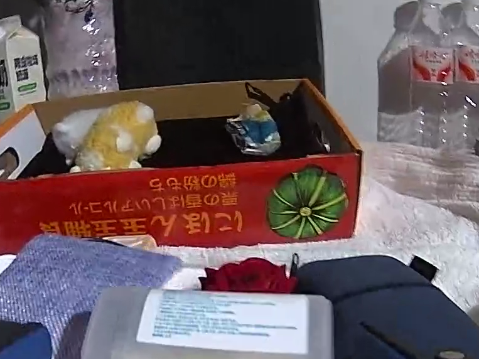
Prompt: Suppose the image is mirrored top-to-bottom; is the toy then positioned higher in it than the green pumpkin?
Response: no

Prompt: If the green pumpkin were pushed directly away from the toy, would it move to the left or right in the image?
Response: right

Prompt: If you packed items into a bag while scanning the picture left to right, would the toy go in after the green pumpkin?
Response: no

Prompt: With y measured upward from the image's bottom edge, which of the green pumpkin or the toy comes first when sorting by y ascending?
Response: the green pumpkin

